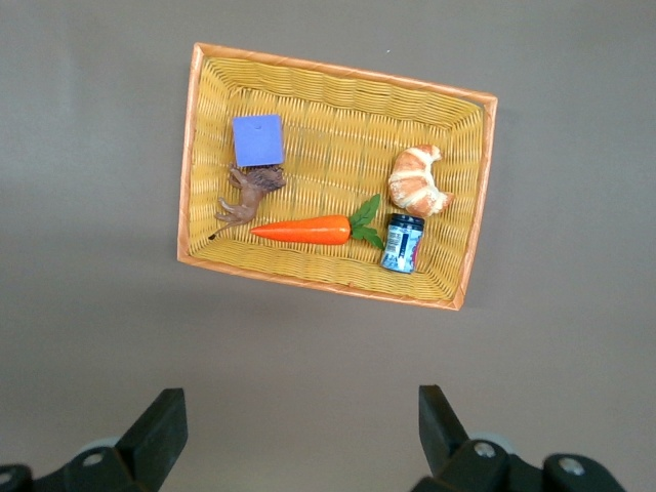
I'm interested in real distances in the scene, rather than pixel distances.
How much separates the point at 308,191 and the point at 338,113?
118 millimetres

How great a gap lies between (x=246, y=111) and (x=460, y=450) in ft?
1.774

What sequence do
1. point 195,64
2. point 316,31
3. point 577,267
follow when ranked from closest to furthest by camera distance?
point 195,64 < point 316,31 < point 577,267

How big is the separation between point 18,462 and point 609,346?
93.4 centimetres

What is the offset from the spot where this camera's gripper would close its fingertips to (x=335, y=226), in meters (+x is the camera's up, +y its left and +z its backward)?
(0.090, -0.018, -0.387)

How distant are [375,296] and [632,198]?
16.13 inches

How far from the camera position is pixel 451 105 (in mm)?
523

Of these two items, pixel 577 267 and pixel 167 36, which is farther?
pixel 577 267

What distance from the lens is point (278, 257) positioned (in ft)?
1.846

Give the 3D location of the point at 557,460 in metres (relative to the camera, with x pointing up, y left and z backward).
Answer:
(-0.053, -0.057, -0.098)

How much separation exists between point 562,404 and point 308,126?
578 millimetres

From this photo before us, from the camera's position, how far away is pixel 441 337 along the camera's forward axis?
23.75 inches

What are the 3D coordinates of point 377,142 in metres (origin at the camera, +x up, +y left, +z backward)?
(0.150, -0.067, -0.568)

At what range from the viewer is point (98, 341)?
0.599 m

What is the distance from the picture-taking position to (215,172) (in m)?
0.562

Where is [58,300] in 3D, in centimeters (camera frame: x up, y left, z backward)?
(-8.0, 40.9, -59.2)

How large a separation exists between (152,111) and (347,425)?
55.4cm

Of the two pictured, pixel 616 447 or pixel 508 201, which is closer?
pixel 508 201

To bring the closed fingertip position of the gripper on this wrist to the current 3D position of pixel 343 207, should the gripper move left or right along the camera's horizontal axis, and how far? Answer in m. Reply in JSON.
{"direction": "right", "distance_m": 0.030}

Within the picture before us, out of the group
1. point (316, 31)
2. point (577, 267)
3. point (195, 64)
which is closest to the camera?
point (195, 64)

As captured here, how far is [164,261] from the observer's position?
58.7cm

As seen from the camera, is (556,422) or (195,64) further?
(556,422)

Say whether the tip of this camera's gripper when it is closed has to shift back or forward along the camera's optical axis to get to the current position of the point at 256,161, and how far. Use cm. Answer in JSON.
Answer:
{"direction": "forward", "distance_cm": 34.9}

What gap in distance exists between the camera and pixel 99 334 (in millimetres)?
598

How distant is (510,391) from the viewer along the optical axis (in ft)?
2.014

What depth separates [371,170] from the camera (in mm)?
572

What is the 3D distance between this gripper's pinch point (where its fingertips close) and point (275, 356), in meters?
0.458
